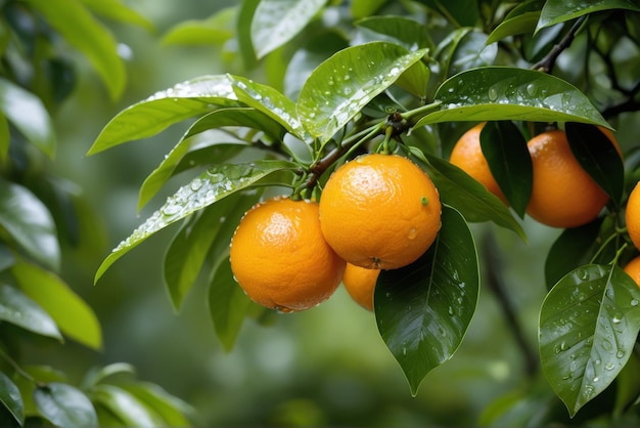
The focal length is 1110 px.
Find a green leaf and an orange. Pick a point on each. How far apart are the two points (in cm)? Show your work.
Green leaf: pixel (197, 199), depth ≈ 62.6 cm
Orange: pixel (379, 211), depth ≈ 61.1 cm
Offset across the image ≈ 10.2 cm
Depth offset = 62.6 - 61.1 = 1.5 cm
Total distance = sqrt(offset across the image^2 + depth offset^2) = sqrt(10.2^2 + 1.5^2) = 10.3 cm
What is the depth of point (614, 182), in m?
0.689
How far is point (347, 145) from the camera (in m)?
0.683
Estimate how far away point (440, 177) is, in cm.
68.5
